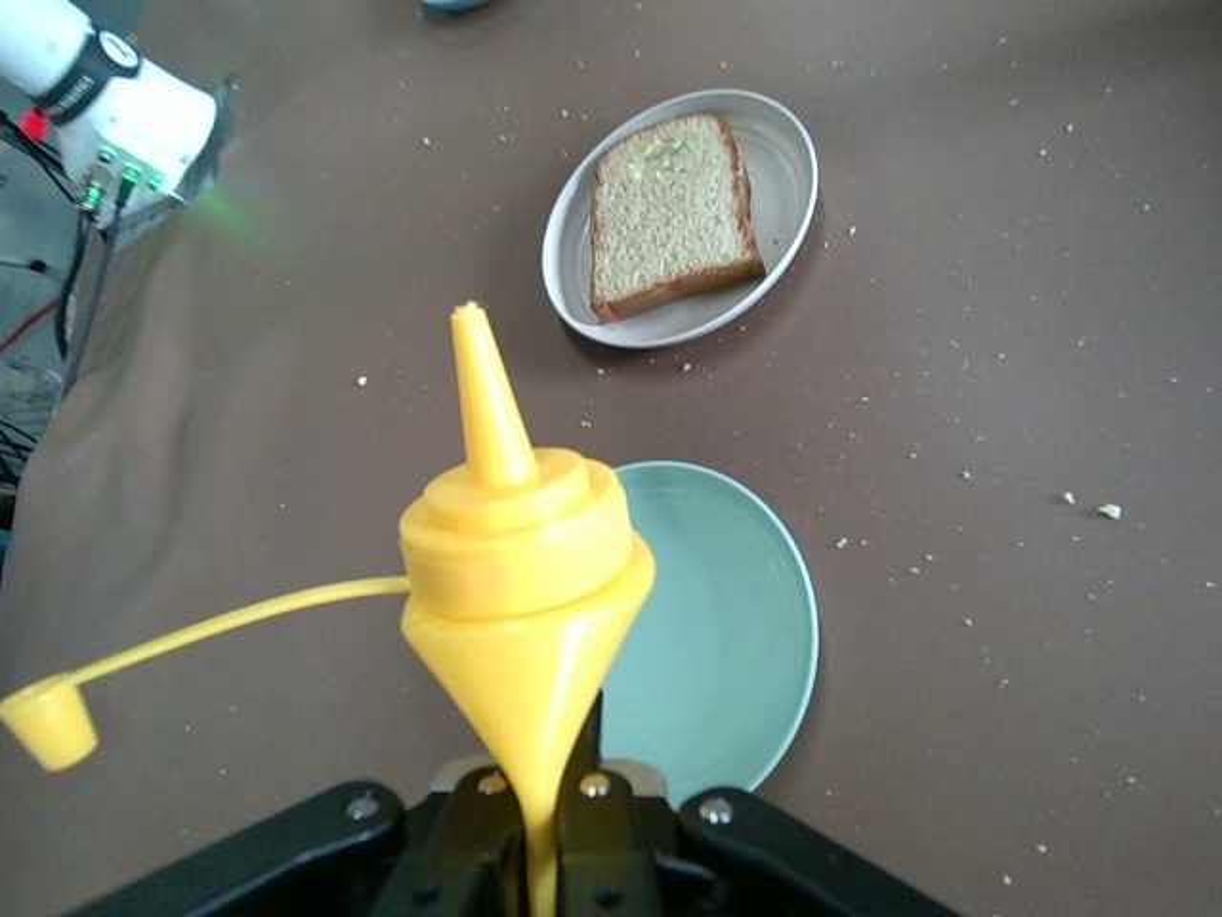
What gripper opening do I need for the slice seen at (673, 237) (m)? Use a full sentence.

The breadth of the slice seen at (673, 237) is about 0.110 m.

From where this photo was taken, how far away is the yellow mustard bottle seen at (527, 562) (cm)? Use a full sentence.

The distance from the camera to the yellow mustard bottle seen at (527, 562) is 11.7 cm.

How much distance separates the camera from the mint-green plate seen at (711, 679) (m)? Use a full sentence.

The camera sees the mint-green plate seen at (711, 679) at a depth of 0.395 m.

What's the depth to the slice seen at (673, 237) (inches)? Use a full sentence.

The depth of the slice seen at (673, 237) is 19.0 in.

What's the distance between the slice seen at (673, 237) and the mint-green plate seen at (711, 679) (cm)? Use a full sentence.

In the real scene, the slice seen at (673, 237) and the mint-green plate seen at (711, 679) are separated by 27.7 cm, point to point.

